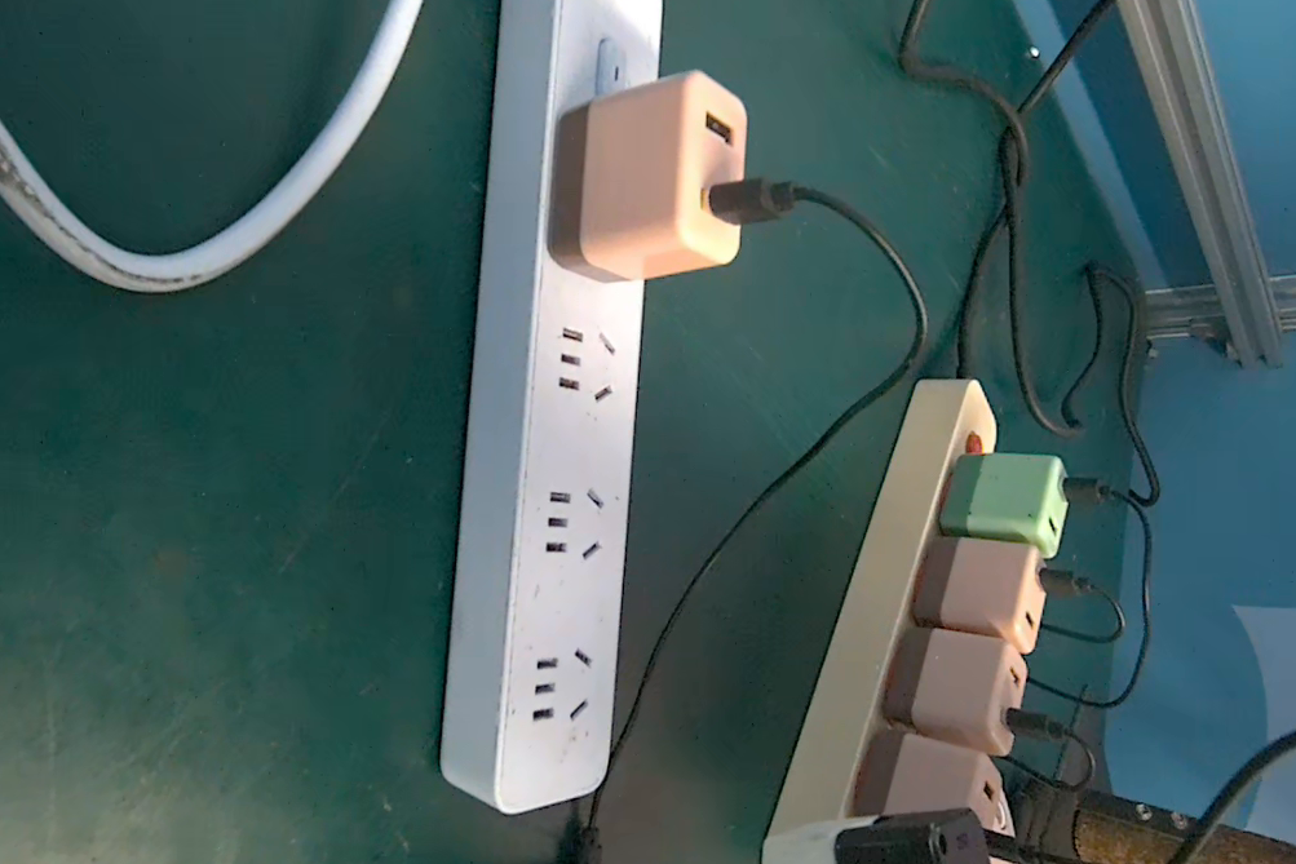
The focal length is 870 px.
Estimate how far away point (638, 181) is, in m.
0.206
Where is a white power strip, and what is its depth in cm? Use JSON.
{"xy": [579, 21], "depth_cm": 23.3}
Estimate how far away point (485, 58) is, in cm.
24.5
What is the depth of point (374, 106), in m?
0.206
